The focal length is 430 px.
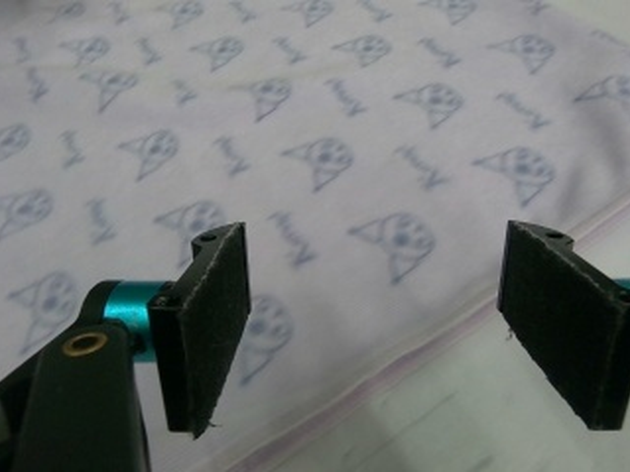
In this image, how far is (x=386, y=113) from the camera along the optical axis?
20.3 cm

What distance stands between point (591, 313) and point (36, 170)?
232 mm

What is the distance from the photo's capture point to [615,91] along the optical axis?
0.196 metres

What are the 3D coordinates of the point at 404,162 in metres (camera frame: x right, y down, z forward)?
(0.039, -0.032, 0.186)

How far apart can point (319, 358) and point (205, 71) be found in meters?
0.170

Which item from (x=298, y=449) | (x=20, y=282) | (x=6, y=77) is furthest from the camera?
(x=6, y=77)

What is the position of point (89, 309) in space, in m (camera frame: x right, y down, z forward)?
(-0.040, 0.013, 0.078)

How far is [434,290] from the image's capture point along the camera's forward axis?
0.153 meters

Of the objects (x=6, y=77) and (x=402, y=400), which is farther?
(x=6, y=77)

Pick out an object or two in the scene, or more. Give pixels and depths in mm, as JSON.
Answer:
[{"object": "cloth", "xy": [308, 118], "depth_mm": 206}]

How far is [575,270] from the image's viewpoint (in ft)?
0.248

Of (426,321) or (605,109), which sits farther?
(605,109)

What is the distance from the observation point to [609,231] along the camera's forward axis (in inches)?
6.21

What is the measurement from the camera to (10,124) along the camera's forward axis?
230 mm

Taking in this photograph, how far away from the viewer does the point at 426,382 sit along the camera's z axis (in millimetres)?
137

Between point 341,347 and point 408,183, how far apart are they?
7.5 cm

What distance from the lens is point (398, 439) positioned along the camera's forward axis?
0.129m

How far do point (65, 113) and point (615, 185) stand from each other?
10.39 inches
